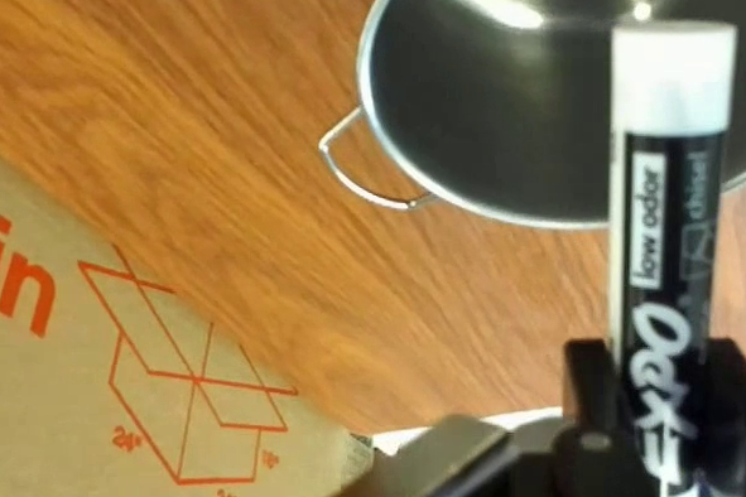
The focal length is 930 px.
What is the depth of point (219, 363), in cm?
41.3
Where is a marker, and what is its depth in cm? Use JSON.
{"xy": [668, 56], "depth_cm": 13.4}
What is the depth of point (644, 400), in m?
0.160
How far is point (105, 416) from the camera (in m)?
0.341
